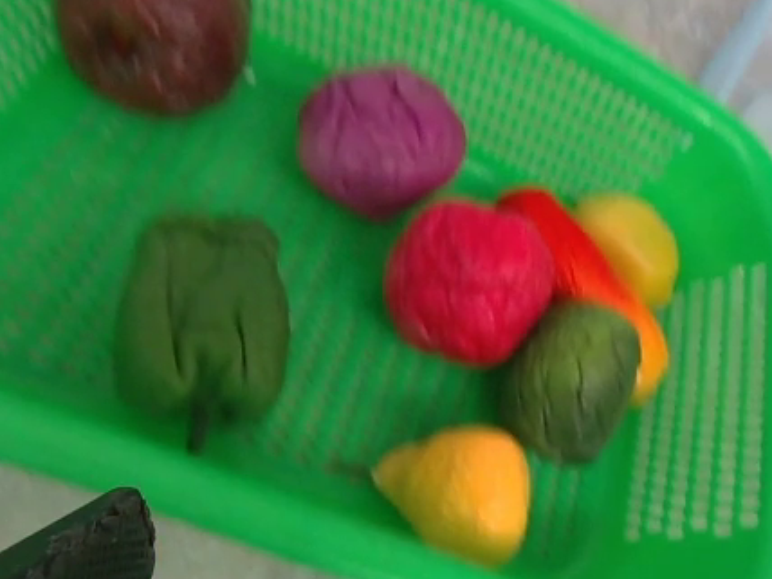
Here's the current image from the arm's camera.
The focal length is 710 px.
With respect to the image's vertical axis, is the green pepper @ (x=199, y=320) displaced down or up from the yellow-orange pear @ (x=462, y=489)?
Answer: up
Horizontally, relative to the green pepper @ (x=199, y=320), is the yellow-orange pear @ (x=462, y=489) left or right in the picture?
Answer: right
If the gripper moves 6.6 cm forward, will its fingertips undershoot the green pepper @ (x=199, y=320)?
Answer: yes
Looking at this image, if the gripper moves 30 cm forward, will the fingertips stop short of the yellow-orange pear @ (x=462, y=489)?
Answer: no
